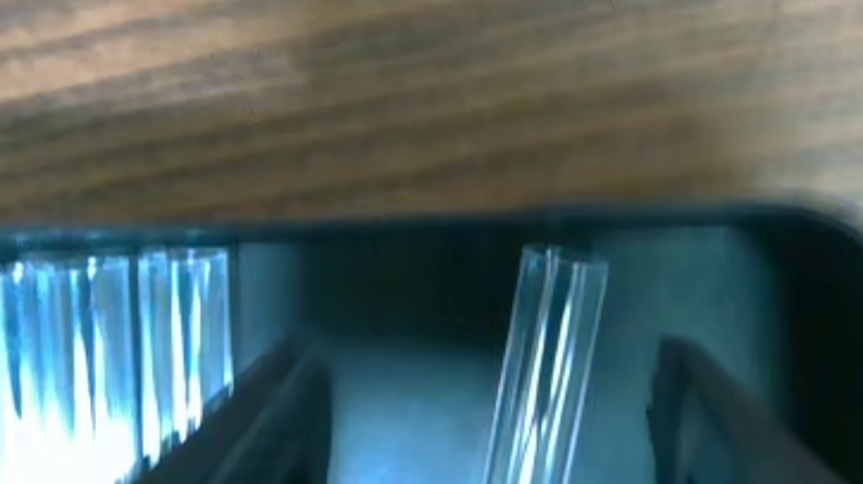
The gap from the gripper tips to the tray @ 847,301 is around 7 centimetres.
